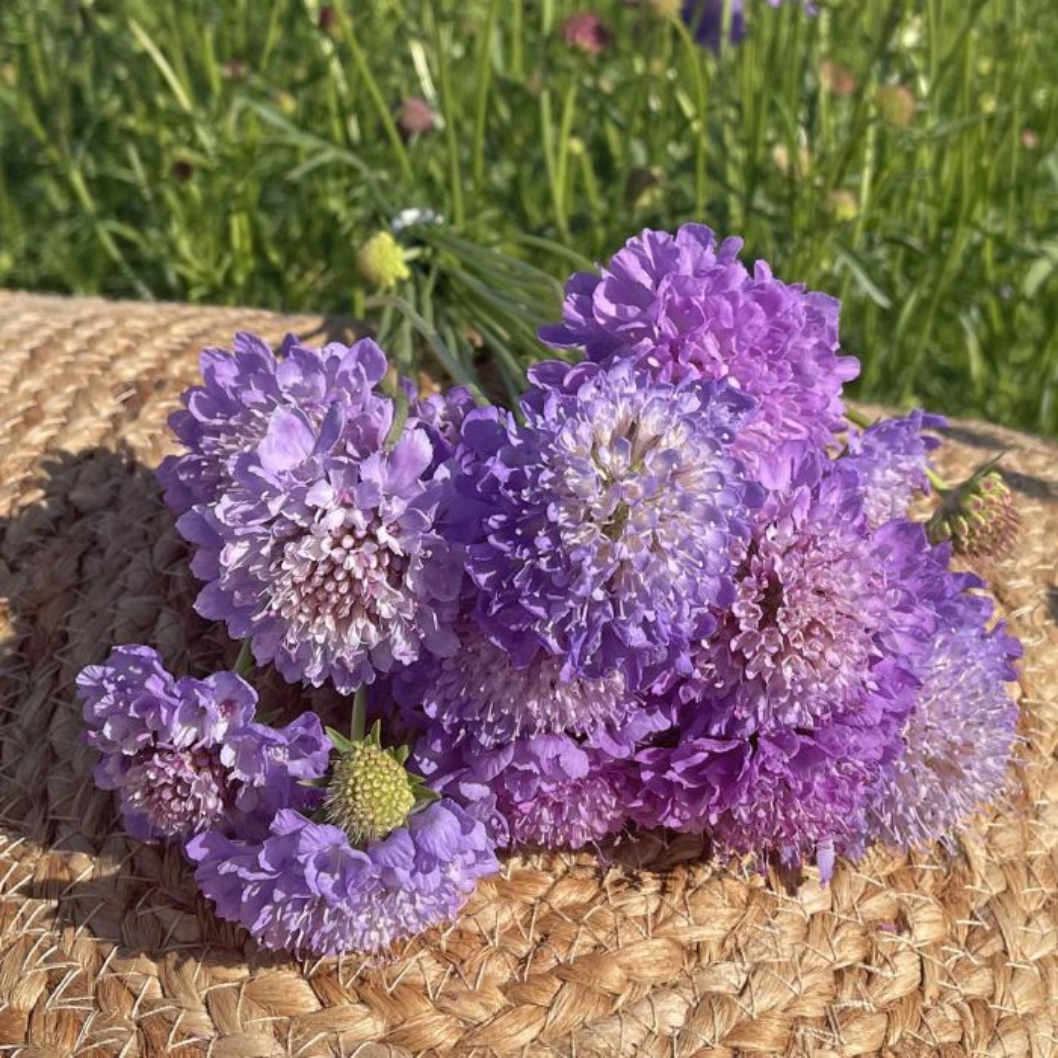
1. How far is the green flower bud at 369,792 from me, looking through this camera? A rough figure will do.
About 37 centimeters.
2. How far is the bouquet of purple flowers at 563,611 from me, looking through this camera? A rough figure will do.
About 36 centimeters.
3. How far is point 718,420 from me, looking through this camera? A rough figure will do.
About 36 centimeters.
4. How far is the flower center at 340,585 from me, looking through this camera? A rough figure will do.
About 37 centimeters.
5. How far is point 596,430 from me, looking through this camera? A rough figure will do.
About 36 centimeters.
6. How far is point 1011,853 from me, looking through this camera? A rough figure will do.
About 46 centimeters.
